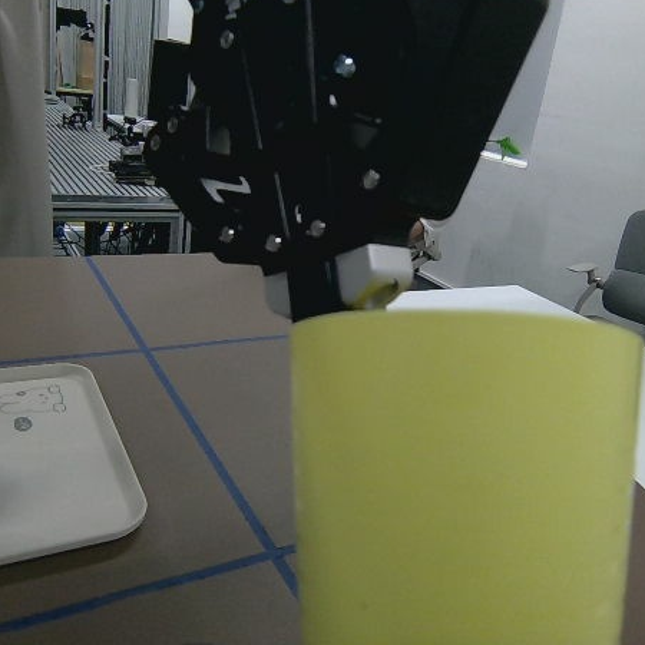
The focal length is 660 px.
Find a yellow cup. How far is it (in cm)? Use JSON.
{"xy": [465, 475], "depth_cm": 11.6}
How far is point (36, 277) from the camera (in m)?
1.053
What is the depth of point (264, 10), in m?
0.191
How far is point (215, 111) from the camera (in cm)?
20.8
